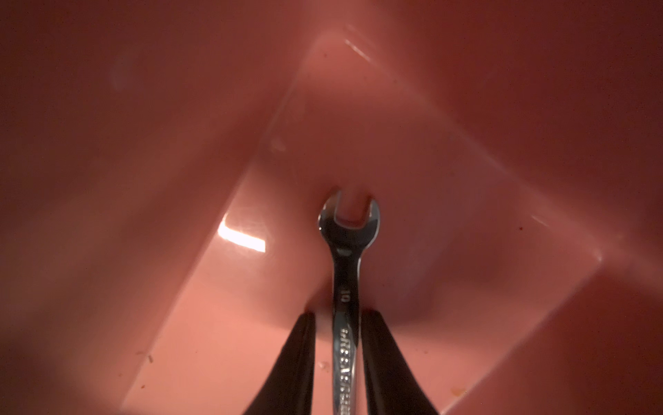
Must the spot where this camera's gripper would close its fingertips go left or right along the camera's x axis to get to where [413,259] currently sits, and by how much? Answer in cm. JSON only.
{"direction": "right", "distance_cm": 2.7}

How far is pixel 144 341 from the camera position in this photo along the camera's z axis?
0.306ft

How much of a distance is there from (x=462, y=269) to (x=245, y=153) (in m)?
0.088

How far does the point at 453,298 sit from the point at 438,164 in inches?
2.00

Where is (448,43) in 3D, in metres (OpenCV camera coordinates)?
(0.034, -0.042, 0.066)

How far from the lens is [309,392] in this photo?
87 mm

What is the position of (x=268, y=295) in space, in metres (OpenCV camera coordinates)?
(-0.023, 0.033, 0.089)

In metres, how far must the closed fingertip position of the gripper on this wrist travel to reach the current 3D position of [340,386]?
0.021

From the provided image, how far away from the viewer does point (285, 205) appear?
0.080 m

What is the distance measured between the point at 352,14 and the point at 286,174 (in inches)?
1.83

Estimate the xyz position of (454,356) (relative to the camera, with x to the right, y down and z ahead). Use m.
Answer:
(0.055, 0.062, 0.101)

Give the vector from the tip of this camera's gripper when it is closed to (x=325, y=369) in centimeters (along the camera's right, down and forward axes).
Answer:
(-0.6, 1.6, 0.5)

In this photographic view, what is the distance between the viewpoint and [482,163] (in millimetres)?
79

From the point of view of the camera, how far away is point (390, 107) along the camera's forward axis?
73 mm

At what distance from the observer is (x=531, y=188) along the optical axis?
82 mm

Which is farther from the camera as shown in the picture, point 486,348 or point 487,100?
point 486,348

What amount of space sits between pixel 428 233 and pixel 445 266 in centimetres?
1.5

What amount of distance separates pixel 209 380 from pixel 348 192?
98 millimetres

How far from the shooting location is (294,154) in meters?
0.076

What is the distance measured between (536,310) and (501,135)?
71 mm

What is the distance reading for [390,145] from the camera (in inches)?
3.01

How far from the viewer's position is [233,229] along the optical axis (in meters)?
0.081

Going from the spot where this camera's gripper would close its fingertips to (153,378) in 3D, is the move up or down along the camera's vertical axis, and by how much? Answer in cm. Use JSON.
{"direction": "down", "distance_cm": 1.9}

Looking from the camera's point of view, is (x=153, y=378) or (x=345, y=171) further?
(x=153, y=378)
